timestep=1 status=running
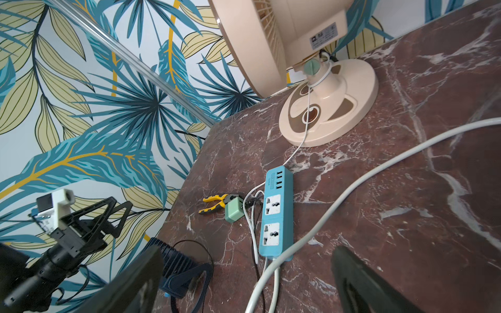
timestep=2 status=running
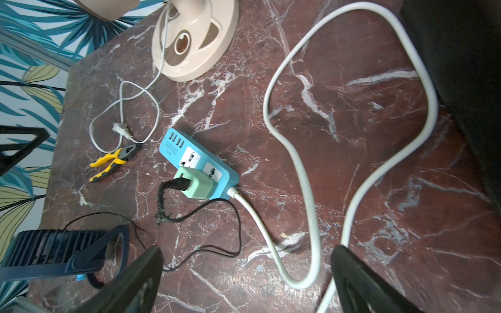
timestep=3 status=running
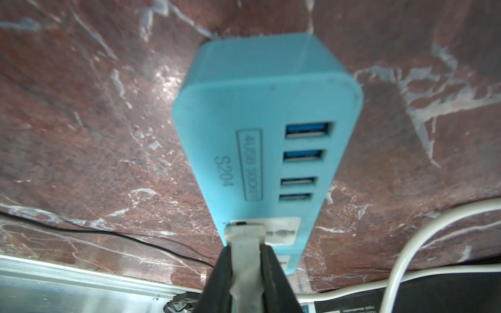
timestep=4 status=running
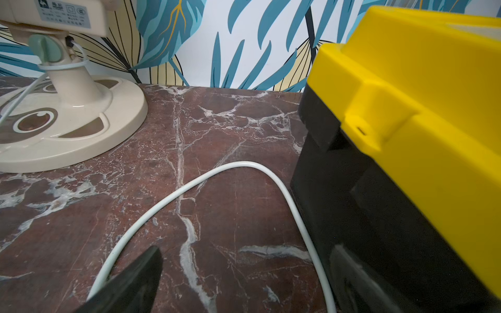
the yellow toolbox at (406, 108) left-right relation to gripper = right
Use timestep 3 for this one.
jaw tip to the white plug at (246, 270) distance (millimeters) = 20
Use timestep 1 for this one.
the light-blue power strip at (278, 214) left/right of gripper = right
